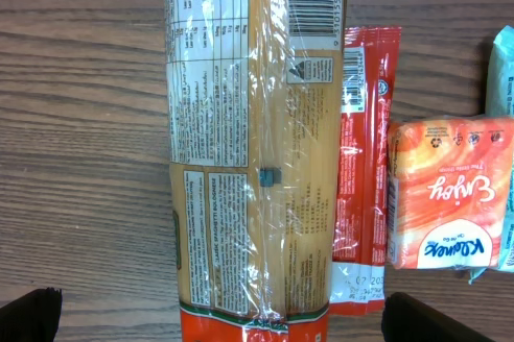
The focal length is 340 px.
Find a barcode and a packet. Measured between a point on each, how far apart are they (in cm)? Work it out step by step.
Barcode: at (354, 91), depth ~ 16.9 cm
Packet: at (370, 43), depth ~ 16.7 cm
Offset across the image ~ 2.4 cm
Depth offset = 16.9 - 16.7 = 0.2 cm
Distance = sqrt(offset across the image**2 + depth offset**2) = sqrt(2.4**2 + 0.2**2) = 2.4 cm
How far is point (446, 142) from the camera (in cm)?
15.5
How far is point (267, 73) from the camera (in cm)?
14.8
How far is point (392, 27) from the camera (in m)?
0.165
